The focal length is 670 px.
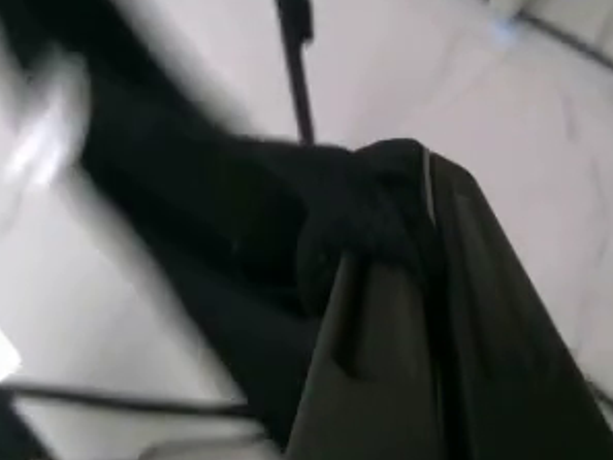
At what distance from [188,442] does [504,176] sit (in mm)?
730

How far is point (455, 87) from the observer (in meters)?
1.392

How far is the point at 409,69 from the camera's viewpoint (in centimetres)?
143.8

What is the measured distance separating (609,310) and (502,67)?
1.921ft

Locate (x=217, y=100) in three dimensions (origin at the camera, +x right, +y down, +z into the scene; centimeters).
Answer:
(-18.9, -28.1, 145.2)

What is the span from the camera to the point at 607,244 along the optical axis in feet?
3.785

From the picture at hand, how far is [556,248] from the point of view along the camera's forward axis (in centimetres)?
116.5

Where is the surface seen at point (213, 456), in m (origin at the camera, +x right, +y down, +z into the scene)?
(-0.107, 0.266, 0.812)

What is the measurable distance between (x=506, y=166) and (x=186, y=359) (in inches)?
27.04

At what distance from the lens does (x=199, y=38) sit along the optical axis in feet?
5.140

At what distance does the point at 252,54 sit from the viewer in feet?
4.979

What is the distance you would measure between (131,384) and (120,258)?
25.1 centimetres

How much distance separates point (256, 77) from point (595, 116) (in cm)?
72.1

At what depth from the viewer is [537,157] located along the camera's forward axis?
1270 millimetres

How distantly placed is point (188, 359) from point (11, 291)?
0.370 metres

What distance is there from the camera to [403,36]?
1.494 m

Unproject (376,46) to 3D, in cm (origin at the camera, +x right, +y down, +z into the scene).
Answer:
(15.8, -41.4, 148.5)

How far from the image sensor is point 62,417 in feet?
3.644
